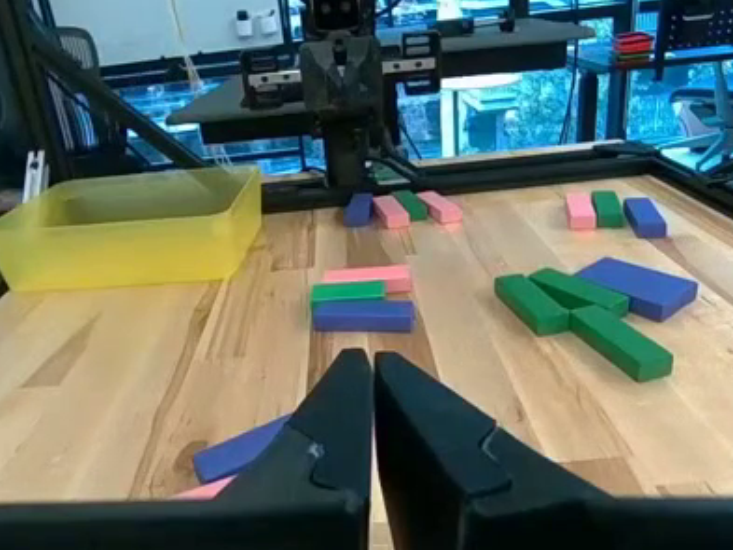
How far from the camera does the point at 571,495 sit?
59 millimetres

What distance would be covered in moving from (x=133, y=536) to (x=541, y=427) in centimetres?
34.2

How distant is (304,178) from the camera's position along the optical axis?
2.611 ft

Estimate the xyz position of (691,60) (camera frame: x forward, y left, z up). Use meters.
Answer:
(2.207, -1.145, 0.761)

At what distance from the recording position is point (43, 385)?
42.5 cm

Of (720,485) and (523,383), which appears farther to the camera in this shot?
(523,383)

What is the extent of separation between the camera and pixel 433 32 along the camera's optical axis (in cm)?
56.4

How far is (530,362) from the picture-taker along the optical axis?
409 mm

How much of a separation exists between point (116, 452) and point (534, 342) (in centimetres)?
28.4

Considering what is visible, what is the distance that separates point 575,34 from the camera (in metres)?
1.069

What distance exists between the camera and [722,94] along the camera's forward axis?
3272 millimetres

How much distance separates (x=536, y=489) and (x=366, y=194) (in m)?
0.677

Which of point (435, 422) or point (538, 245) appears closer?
point (435, 422)

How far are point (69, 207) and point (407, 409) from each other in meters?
0.713

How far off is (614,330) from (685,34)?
2166 millimetres

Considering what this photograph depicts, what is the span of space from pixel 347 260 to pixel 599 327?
0.819 feet

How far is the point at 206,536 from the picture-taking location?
36 mm

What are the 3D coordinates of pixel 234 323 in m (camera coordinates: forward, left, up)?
(0.490, 0.109, -0.040)

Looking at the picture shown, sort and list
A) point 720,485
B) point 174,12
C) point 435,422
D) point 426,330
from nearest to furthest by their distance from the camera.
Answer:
point 435,422
point 720,485
point 426,330
point 174,12

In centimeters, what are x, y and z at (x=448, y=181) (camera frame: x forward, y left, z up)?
(74.4, -9.8, 11.3)

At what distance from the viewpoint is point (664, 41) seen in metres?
2.164

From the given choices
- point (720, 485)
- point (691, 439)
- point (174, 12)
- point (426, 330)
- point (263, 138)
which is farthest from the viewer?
point (174, 12)

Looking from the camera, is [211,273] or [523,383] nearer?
[523,383]
